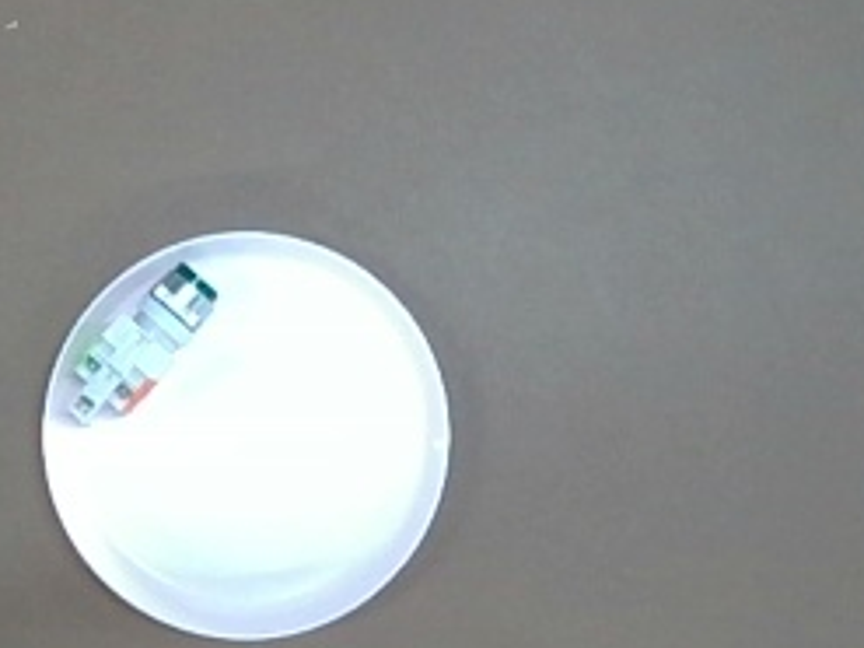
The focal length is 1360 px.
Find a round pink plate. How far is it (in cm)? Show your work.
Pixel: (281, 495)
Edge pixels: (246, 232), (246, 639)
Span in pixels = 639 - 232 = 407 px
Physical span ~ 18.5 cm
Depth = focal length * physical span / span in pixels = 1360 * 18.5 / 407 = 61.8 cm
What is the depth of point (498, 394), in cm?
62.8
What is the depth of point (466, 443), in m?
0.630
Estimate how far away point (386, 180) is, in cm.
61.9
